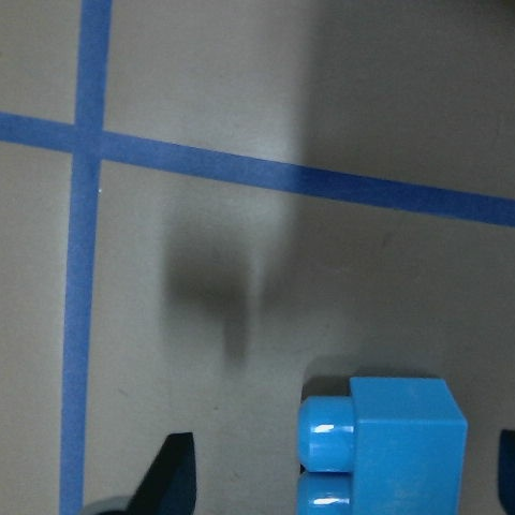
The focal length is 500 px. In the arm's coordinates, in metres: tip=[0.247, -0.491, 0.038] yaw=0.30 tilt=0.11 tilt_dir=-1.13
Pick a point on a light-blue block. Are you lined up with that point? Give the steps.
Light-blue block: pixel (399, 442)
Spot straight below the gripper: (344, 405)
Gap right in the picture ≈ 0.018 m
Gap up in the picture ≈ -0.010 m
Picture right, in the arm's axes = (cos(yaw), sin(yaw)) = (cos(0.30), sin(0.30)) = (0.955, 0.296)
Picture up, in the arm's axes = (-sin(yaw), cos(yaw)) = (-0.296, 0.955)
Move = gap right × picture right + gap up × picture up = 0.018 × (0.955, 0.296) + (-0.010) × (-0.296, 0.955) = (0.020, -0.004) m
New position = tip + move = (0.247, -0.491) + (0.020, -0.004) = (0.267, -0.495) m
Distance to move = √(0.020² + (-0.004)²) = 0.02040 m
Lined up (within 0.02 m)? 0.02040 ≥ 0.02, so no
